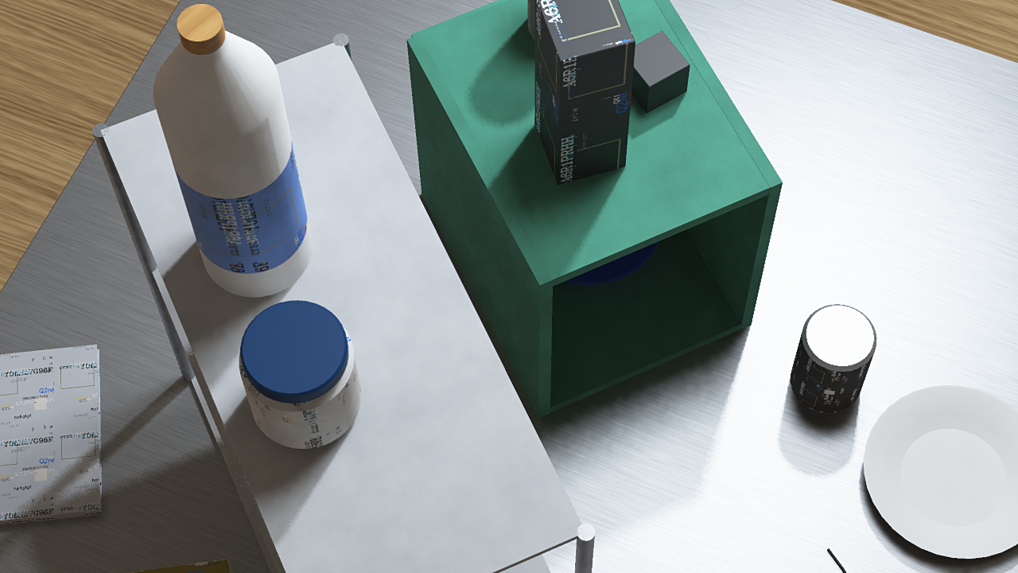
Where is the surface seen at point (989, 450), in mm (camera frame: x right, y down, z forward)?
(488, 167, 2015)

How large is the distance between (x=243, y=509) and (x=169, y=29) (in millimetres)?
598

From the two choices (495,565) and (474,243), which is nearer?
(495,565)

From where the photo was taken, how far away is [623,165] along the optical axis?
1833 mm

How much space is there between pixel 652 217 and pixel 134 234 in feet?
1.535

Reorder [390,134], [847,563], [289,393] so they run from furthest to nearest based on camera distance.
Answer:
[390,134]
[847,563]
[289,393]

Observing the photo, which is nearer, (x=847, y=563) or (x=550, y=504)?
(x=550, y=504)

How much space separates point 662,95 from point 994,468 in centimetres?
52.5

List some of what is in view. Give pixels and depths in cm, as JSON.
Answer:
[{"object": "jar", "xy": [300, 374], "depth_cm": 142.9}, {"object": "plate", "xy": [947, 470], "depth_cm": 200.6}]

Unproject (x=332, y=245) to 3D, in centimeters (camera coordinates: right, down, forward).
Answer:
(-14.1, -3.3, 158.7)

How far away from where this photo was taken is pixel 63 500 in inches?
78.39

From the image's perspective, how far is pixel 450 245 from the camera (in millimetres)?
2124

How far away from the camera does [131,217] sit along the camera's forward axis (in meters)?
1.756

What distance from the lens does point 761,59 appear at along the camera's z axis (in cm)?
224.3

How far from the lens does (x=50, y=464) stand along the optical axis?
2.010m

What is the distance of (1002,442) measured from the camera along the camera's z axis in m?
2.015

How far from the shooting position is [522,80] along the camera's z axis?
6.172 ft

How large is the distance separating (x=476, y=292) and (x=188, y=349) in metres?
0.384
